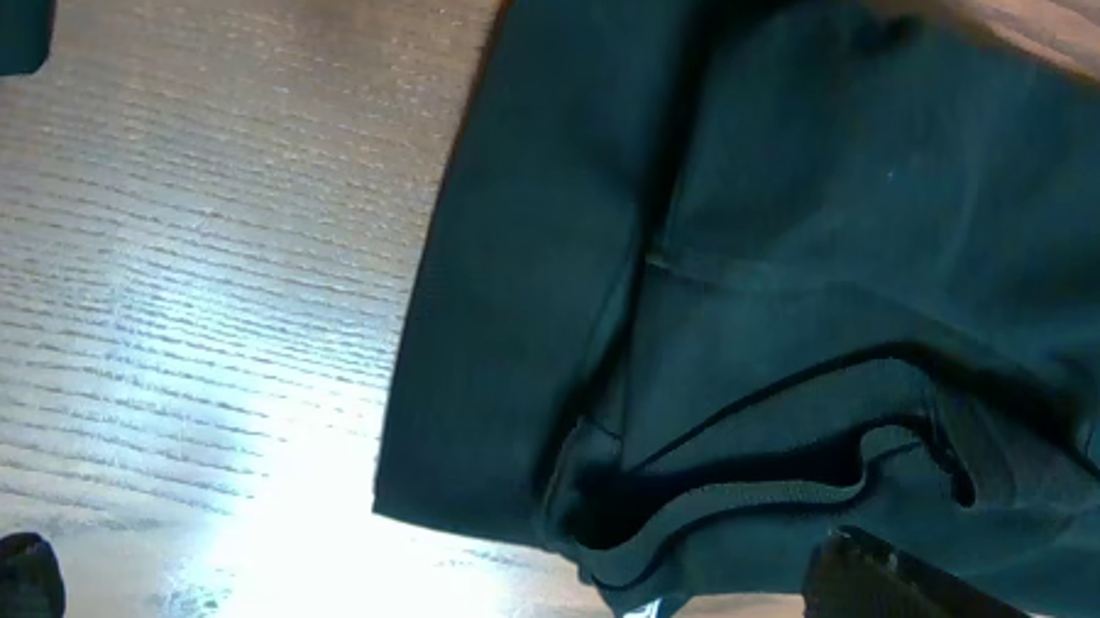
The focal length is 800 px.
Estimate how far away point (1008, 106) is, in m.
0.250
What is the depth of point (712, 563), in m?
0.261
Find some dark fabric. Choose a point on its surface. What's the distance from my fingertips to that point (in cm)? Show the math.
Where the fingertips would meet: pixel (426, 573), depth: about 9.5 cm
Dark fabric: pixel (812, 304), depth: about 25.6 cm
Forward = object depth - fingertip depth = 25.6 - 9.5 = 16.1 cm
Right of the fingertips: about 12.3 cm
Down from the fingertips: about -3.0 cm
Total distance = sqrt(forward^2 + right^2 + down^2) = sqrt(16.1^2 + 12.3^2 + (-3.0)^2) = 20.5 cm
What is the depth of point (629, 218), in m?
0.247
